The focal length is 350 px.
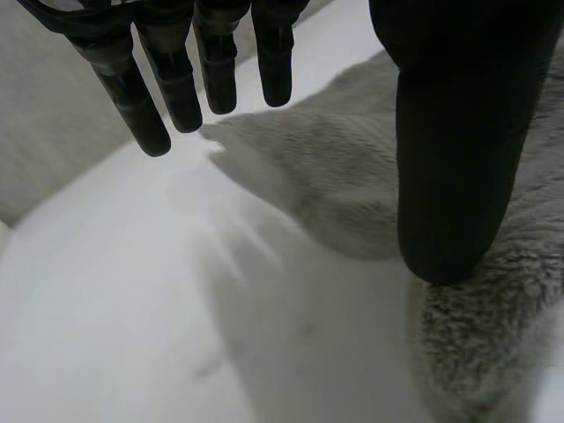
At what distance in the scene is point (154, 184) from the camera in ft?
1.302

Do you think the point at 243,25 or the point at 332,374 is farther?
the point at 243,25

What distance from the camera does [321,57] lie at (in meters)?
0.464

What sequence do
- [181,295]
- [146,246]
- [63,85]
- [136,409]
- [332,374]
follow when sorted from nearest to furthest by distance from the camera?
1. [332,374]
2. [136,409]
3. [181,295]
4. [146,246]
5. [63,85]

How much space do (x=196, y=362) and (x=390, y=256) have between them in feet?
0.361

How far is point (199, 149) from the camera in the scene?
0.409 meters

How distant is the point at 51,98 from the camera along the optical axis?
568 millimetres

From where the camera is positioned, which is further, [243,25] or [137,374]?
[243,25]

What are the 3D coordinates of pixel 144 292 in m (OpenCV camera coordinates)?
(-0.098, 0.055, 0.243)

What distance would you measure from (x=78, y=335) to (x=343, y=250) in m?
0.199

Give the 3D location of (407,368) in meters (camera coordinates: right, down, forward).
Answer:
(0.045, 0.056, 0.124)

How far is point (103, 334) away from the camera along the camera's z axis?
23.0 centimetres

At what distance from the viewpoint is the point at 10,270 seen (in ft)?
1.405

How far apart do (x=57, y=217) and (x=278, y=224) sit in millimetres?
425

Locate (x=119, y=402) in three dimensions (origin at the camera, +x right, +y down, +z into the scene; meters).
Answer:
(-0.085, 0.098, 0.178)

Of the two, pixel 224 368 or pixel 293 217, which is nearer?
pixel 224 368

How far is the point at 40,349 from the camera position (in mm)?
254

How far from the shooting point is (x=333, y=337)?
0.147 metres

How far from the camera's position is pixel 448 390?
113 millimetres

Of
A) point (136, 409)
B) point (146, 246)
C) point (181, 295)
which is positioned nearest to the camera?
point (136, 409)

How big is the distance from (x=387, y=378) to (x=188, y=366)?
0.100m

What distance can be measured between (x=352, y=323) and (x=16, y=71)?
65.0cm

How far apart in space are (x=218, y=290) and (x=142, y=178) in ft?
0.930
